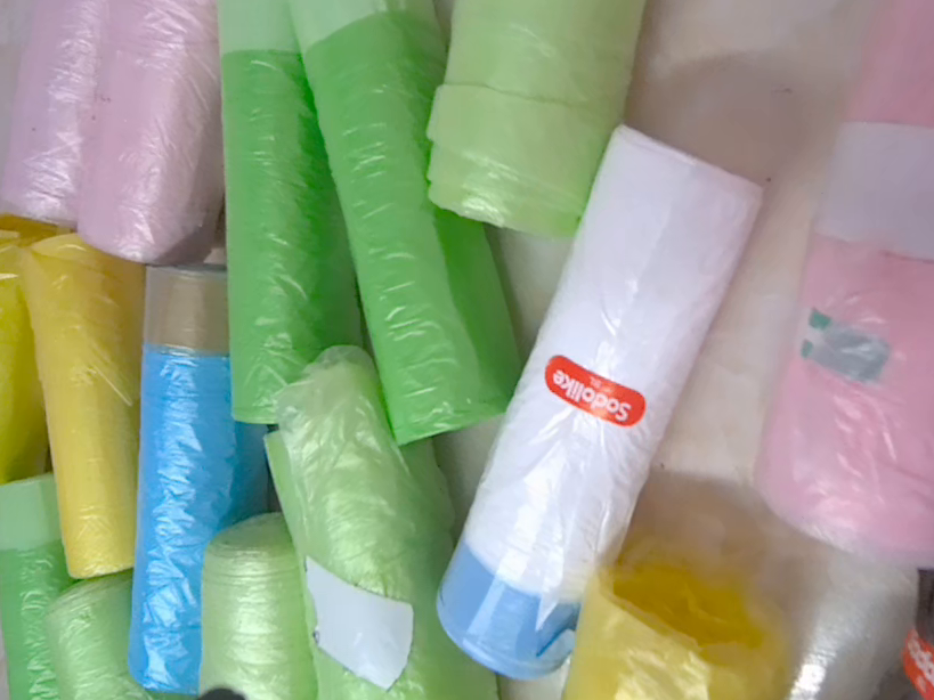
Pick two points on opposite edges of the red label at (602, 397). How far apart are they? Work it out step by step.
Real size ≈ 2.8 cm
Opposite edges: (546, 370), (642, 416)
Size in pixels = sqrt((642 - 546)^2 + (416 - 370)^2) = 106 px
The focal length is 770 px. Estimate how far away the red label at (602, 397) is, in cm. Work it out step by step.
Distance from the camera = focal length * real size / size in pixels = 770 * 2.8 / 106 = 20.3 cm
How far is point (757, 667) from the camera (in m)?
0.192
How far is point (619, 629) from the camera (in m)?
0.197
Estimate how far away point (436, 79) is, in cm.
24.2
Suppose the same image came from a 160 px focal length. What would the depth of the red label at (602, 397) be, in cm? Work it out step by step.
Distance from the camera = focal length * real size / size in pixels = 160 * 2.8 / 106 = 4.2 cm
